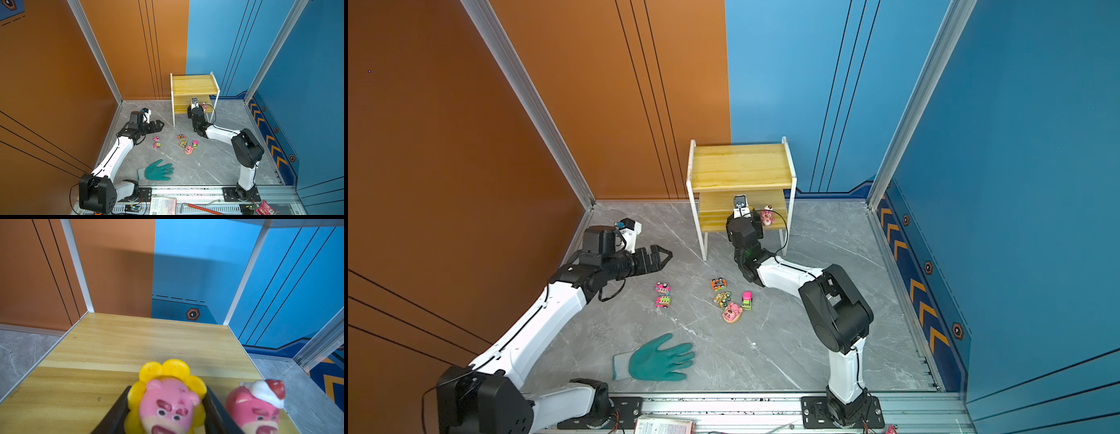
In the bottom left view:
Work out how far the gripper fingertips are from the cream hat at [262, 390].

approx. 7.0 cm

